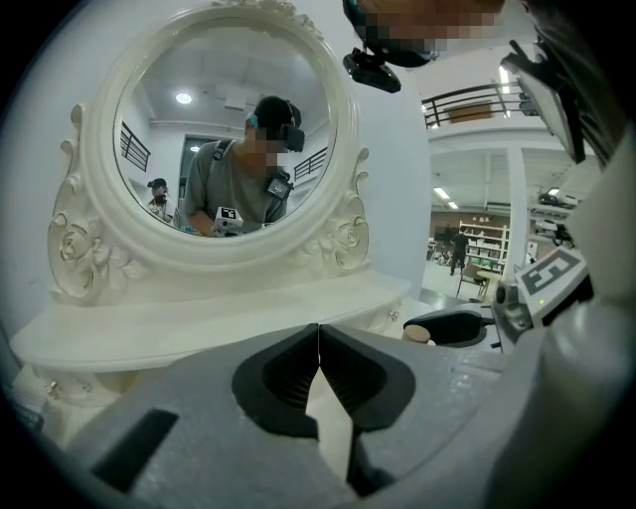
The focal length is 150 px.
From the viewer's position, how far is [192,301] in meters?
0.187

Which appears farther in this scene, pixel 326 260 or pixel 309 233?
pixel 326 260

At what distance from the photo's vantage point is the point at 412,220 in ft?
1.968

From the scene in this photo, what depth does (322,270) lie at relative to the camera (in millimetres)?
319

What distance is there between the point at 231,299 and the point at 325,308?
0.494ft

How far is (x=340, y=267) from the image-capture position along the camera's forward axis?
0.346 metres

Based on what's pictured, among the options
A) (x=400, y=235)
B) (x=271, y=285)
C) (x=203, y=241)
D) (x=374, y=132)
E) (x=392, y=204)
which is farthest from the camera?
(x=400, y=235)

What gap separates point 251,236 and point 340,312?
17.5 centimetres

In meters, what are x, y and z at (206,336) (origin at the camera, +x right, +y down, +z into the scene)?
(-0.120, 0.092, 0.127)

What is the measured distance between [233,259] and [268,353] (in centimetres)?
17.8

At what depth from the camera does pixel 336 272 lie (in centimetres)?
34.2

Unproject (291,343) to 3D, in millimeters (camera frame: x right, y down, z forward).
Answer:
(-15, 52, 76)

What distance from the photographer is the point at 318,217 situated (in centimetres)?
27.7

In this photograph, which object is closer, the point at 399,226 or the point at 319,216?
the point at 319,216

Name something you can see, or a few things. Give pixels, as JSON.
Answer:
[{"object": "oval mirror", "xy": [218, 130]}]

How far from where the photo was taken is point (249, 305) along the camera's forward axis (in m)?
0.206

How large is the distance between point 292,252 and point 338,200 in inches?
5.55

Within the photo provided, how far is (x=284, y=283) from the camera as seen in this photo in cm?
27.9
